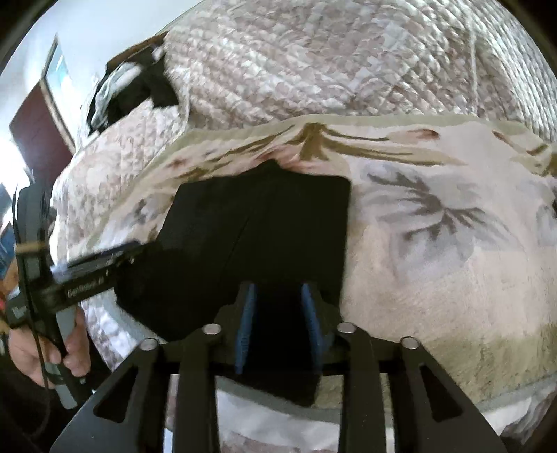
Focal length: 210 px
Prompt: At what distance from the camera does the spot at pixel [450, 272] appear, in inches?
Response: ~4.7 in

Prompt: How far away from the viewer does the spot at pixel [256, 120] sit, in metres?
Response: ~0.494 m

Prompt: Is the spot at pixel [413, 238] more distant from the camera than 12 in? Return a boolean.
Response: False

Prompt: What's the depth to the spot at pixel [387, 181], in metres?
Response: ~0.209 m

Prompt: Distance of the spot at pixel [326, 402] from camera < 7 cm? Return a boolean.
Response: False

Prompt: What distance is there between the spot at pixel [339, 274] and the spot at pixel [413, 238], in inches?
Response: ~2.9 in

